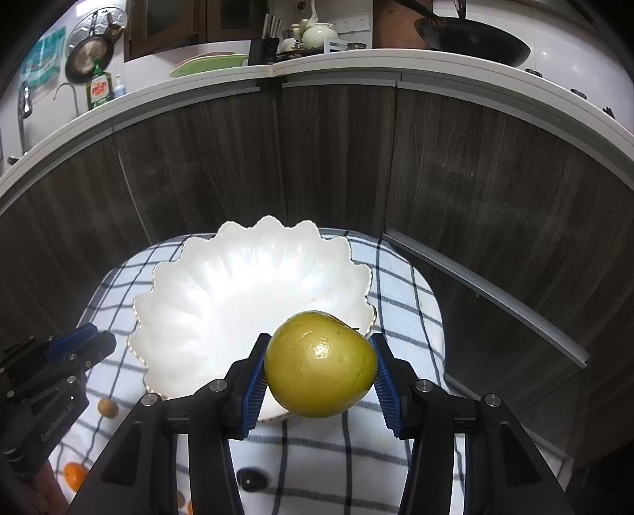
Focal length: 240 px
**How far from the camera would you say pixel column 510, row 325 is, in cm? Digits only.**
38.5

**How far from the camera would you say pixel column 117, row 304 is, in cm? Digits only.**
31.2

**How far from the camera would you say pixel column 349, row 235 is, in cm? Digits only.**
42.0

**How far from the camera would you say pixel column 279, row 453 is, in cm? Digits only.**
18.3

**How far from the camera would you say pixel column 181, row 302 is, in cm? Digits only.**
29.7

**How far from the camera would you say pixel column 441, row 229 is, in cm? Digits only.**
43.4

